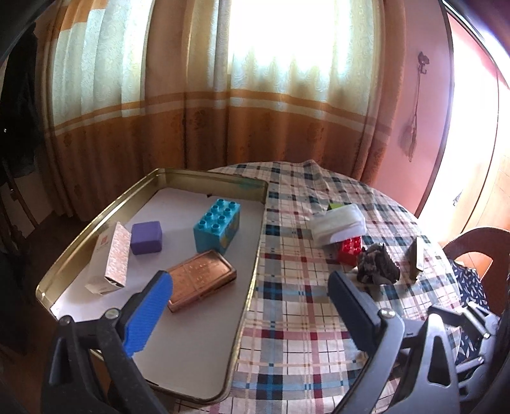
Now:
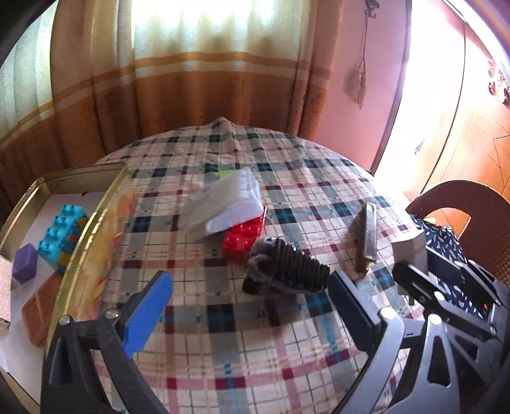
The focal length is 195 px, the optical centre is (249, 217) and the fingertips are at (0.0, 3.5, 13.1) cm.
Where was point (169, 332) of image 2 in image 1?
[309, 302]
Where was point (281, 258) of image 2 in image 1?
[385, 254]
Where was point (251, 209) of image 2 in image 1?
[361, 229]
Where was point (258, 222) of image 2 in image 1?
[358, 239]
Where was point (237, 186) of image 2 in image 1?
[353, 214]
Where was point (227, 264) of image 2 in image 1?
[340, 263]
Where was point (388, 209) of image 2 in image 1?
[429, 244]
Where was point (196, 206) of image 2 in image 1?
[319, 224]
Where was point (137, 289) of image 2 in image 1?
[281, 273]
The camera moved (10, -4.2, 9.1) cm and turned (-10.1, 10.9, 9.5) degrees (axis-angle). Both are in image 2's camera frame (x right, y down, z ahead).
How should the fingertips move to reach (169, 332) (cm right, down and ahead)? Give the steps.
In image 1: (309, 302)
Lens distortion: too large to triangulate
Depth by eye ≈ 12.2 cm
Right of the camera ≈ -6.2 cm
Down from the camera ≈ 8.8 cm
Offset = (right, down, depth) - fingertips = (-6.2, 8.8, 12.2) - (0.0, 3.5, 13.1) = (-6.2, 5.3, -0.9) cm
Between the fingers? no
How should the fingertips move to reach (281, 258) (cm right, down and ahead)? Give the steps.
In image 1: (385, 254)
Lens distortion: large, but it mostly cancels out here
Corrected for the turn = (385, 254) rotated by (10.1, -10.9, -9.5) degrees = (336, 200)
Parallax in y = 200 - 258 = -58 px
Pixels from centre = 200 - 217 = -17 px
Depth = (focal length × move down - pixels from centre × move ahead) / parallax = (195 × (-4.2) - (-17) × 9.1) / (-58) = (-819 - (-154.7)) / (-58) = -664.3 / (-58) = 11.5 cm
Right of the camera = (x - centre x) × depth / focal length = (281 - 249) × 11.5 / 195 = 1.9 cm
Down from the camera = (y - centre y) × depth / focal length = (258 - 217) × 11.5 / 195 = 2.4 cm
Offset = (right, down, depth) - fingertips = (1.9, 2.4, 11.5) - (0.0, 3.5, 13.1) = (1.9, -1.1, -1.6) cm
Between the fingers? maybe
